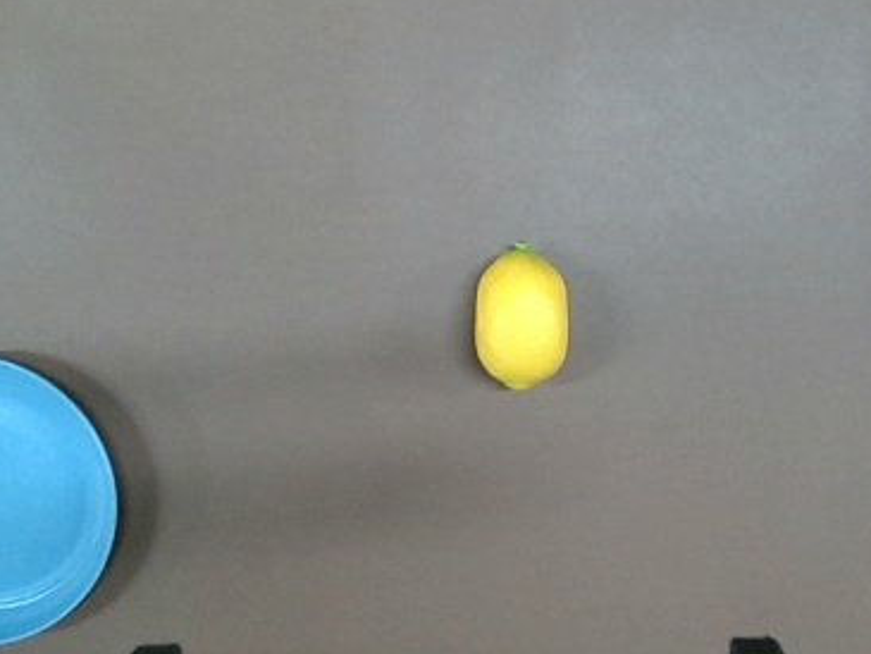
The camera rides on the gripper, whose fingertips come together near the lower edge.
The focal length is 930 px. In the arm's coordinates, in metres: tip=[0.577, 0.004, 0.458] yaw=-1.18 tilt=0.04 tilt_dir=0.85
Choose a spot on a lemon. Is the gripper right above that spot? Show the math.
Lemon: pixel (523, 294)
Where the gripper would land: (508, 362)
Gap right in the image ≈ 0.010 m
Gap up in the image ≈ 0.040 m
Image right, in the arm's axes = (cos(yaw), sin(yaw)) = (cos(-1.18), sin(-1.18)) = (0.381, -0.925)
Image up, in the arm's axes = (-sin(yaw), cos(yaw)) = (0.925, 0.381)
Move = gap right × image right + gap up × image up = 0.010 × (0.381, -0.925) + 0.040 × (0.925, 0.381) = (0.041, 0.006) m
New position = tip + move = (0.577, 0.004) + (0.041, 0.006) = (0.618, 0.010) m
Length of the move = √(0.041² + 0.006²) = 0.041 m
Lined up (within 0.02 m)? 0.041 ≥ 0.02, so no
